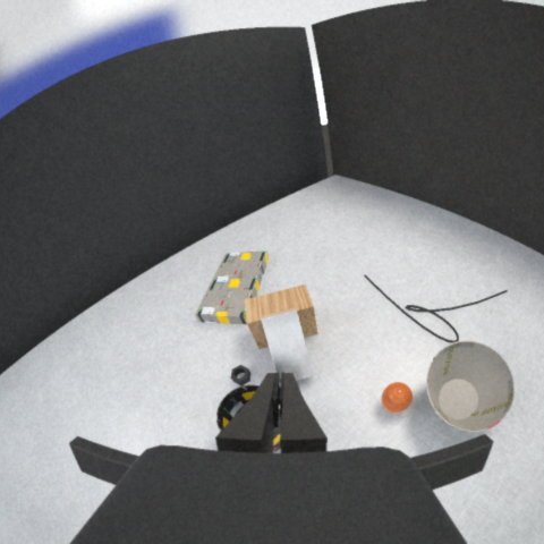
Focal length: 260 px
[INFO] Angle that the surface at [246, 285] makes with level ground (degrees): 0
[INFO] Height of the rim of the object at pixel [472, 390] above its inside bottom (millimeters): 49
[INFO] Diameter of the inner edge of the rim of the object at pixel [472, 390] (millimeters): 118
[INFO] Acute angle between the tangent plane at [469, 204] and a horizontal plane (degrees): 90
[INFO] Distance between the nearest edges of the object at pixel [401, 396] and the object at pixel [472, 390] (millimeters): 21
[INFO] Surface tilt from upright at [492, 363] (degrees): 27
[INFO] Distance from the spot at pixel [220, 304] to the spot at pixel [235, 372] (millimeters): 140
